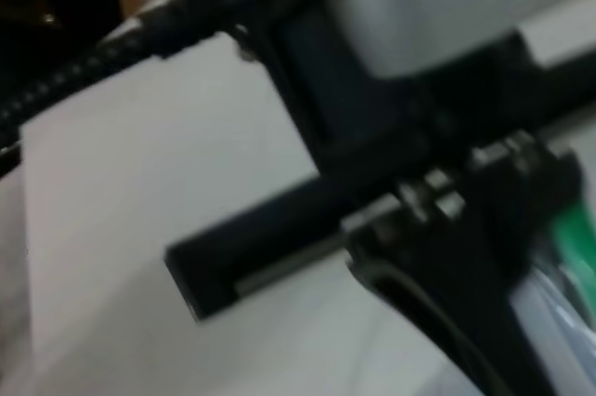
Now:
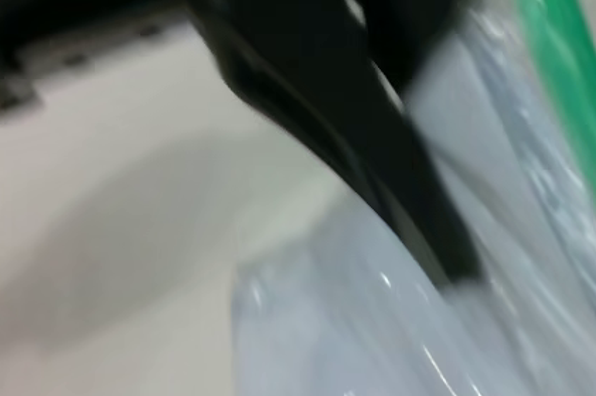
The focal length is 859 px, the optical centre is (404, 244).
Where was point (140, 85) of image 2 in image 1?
[195, 152]
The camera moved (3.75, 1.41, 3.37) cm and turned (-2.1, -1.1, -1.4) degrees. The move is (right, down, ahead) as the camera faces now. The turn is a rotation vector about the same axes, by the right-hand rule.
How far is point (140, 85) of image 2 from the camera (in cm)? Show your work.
Same point in image 1: (195, 152)
Lens distortion: small
Corrected for the turn = (195, 152) rotated by (2.1, 1.1, 1.4) degrees = (214, 116)
Parallax in x = 214 - 140 = 74 px
Pixels from centre = 214 - 404 = -190 px
Depth = (focal length * move right - pixels from centre * move ahead) / parallax = (859 * 3.75 - (-190) * 3.37) / 74 = (3221.25 - (-640.3)) / 74 = 3861.55 / 74 = 52.2 cm
